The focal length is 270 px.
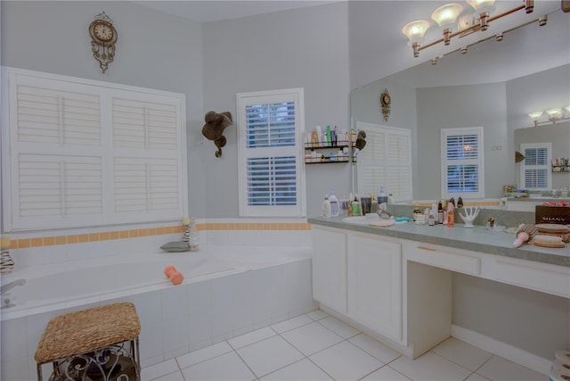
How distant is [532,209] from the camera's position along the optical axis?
166 centimetres

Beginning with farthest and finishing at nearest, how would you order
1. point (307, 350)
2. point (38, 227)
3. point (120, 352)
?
point (38, 227)
point (307, 350)
point (120, 352)

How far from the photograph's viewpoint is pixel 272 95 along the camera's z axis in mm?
3008

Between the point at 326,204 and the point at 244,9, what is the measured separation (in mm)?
2295

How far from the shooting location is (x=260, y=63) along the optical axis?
3037 millimetres

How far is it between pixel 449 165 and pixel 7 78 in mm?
3636

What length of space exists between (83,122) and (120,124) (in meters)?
0.30

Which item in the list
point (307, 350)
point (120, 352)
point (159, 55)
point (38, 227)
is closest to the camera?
point (120, 352)

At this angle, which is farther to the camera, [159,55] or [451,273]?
[159,55]

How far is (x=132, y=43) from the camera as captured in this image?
9.12ft

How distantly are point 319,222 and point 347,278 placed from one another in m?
0.52

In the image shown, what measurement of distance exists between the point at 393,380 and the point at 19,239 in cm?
311

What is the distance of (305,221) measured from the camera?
301cm

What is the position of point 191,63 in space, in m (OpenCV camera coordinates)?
(-1.07, -1.45, 3.11)

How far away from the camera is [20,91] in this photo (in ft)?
7.60

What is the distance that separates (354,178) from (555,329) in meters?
1.78

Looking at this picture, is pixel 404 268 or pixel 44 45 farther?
pixel 44 45

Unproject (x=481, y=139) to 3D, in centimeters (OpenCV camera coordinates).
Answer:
(133, -34, 184)

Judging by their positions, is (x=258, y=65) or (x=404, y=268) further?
(x=258, y=65)

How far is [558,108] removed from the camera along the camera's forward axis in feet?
5.00

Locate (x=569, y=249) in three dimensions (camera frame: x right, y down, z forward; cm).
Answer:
(128, 26, 122)

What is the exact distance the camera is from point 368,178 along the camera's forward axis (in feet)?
8.71

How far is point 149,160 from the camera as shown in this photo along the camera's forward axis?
113 inches
